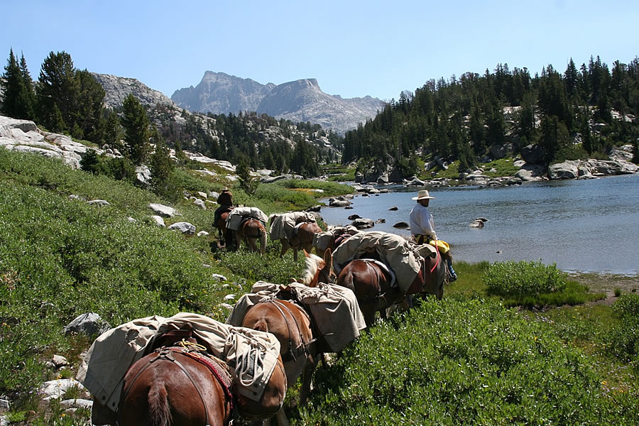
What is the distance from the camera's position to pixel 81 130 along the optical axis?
138 ft

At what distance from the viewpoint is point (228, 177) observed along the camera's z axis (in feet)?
173

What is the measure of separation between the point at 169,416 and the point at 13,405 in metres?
2.99

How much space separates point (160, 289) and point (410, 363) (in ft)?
18.3

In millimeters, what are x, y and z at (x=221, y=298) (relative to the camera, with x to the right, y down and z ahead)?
(-2467, 2162, 9695)

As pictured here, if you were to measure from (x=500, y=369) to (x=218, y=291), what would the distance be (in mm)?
6773

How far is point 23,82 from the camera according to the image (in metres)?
49.8

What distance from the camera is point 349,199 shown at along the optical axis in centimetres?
6425

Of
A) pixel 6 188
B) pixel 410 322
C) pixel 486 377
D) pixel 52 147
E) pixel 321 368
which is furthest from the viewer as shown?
pixel 52 147

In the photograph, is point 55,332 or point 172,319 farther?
point 55,332

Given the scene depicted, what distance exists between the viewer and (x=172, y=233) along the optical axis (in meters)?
13.0

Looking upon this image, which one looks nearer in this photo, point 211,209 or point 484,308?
point 484,308

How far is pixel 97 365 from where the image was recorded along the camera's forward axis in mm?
3758

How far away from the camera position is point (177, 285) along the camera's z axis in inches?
341

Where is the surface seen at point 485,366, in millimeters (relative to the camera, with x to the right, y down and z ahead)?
(2531, 2326, 5832)

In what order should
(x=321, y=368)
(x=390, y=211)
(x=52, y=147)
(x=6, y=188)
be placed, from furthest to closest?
1. (x=390, y=211)
2. (x=52, y=147)
3. (x=6, y=188)
4. (x=321, y=368)

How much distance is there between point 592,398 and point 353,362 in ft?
11.1

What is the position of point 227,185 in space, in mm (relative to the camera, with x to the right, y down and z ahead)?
(-10379, -3086, 43312)

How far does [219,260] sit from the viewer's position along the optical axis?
44.9 feet

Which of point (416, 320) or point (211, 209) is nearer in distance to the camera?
point (416, 320)

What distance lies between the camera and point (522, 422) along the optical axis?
4.55m

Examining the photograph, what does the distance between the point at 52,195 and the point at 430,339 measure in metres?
12.5

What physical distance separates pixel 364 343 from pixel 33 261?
257 inches
